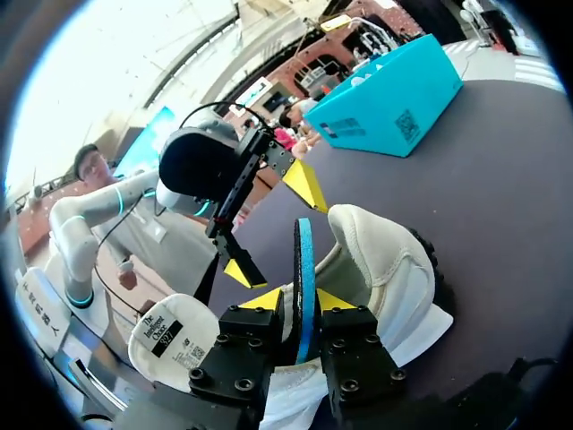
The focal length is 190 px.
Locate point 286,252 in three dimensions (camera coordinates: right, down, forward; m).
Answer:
(-0.026, 0.064, 0.378)

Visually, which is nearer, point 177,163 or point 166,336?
point 166,336

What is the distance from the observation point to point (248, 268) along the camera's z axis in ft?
0.56

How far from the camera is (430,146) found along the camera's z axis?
23.2cm

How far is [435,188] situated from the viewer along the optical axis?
0.614ft

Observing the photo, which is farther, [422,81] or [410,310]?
[422,81]

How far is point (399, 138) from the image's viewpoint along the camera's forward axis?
9.82 inches

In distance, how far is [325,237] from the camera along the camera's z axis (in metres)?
0.31

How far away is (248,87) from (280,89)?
116.0 centimetres

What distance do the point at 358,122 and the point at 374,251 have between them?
0.982 ft

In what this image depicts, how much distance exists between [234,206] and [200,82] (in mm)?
6612

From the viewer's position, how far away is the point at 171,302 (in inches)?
4.01

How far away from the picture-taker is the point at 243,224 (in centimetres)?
82.9

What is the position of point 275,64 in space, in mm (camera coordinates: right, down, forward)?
(-845, -5558, 4963)

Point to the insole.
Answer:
[304,254]

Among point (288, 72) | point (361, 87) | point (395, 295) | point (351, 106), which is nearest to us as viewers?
point (395, 295)

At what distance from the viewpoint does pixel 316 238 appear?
12.80 inches

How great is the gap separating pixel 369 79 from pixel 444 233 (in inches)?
8.96
